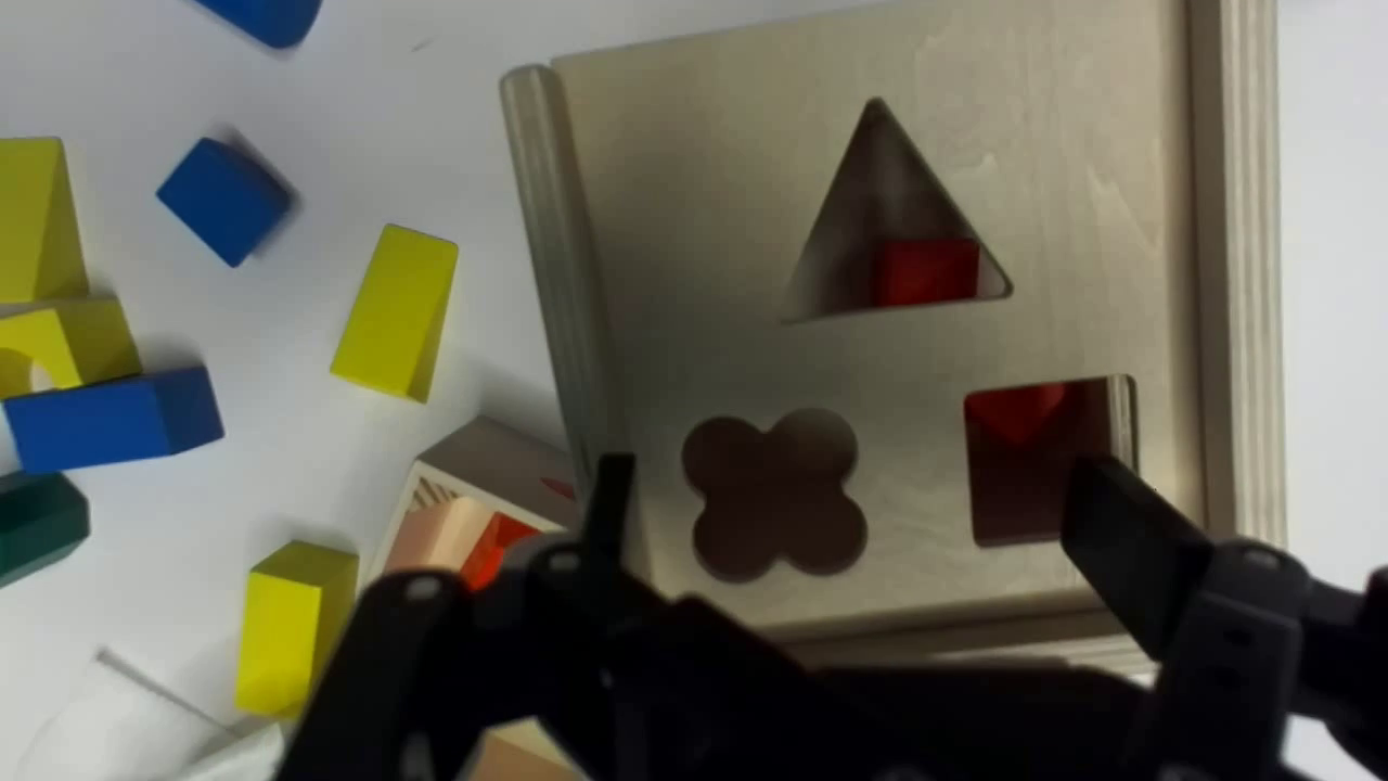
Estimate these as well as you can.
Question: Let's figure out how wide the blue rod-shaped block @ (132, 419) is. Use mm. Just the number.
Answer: 29

